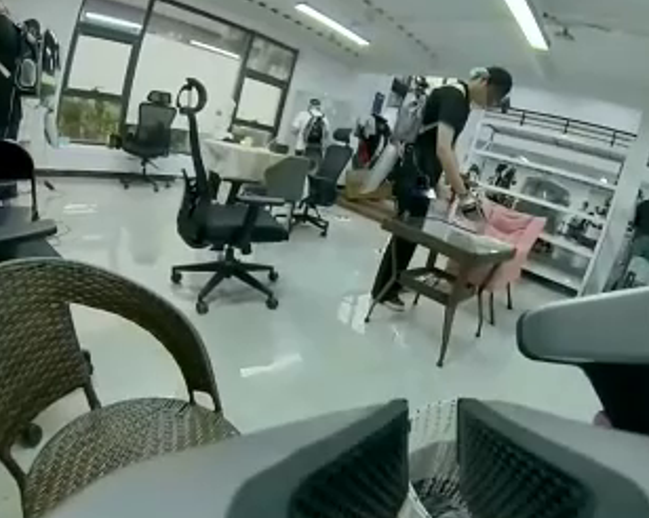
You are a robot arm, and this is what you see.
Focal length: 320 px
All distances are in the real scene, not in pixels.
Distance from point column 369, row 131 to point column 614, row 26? 179.4 in
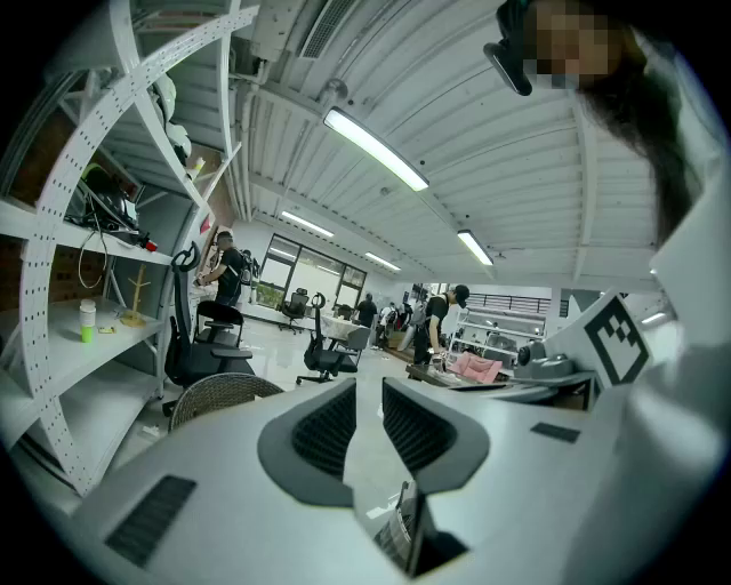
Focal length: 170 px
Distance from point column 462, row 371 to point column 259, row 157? 180.0 in
